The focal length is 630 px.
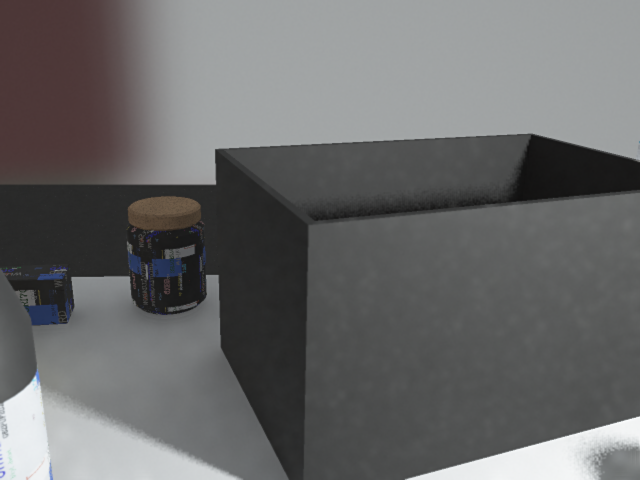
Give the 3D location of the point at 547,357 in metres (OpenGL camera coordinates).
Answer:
(0.144, -0.074, -0.402)

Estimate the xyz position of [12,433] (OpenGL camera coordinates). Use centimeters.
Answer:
(-12.7, -8.0, -26.3)

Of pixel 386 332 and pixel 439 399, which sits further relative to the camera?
pixel 439 399

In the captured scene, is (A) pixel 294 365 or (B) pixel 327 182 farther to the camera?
(B) pixel 327 182

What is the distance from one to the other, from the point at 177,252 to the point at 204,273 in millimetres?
46

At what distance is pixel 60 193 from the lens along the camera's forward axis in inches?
178.60

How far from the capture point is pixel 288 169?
1.660 feet

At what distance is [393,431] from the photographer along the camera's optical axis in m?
0.37

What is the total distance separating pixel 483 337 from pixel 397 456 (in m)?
0.09

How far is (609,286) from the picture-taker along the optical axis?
40.3cm

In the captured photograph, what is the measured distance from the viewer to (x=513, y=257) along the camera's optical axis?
0.36m

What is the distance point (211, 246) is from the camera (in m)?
3.56

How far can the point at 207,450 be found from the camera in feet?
1.34

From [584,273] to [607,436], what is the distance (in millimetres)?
127

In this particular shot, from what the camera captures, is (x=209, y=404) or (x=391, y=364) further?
(x=209, y=404)

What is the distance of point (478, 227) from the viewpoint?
0.35m

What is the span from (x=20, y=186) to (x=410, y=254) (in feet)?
16.16
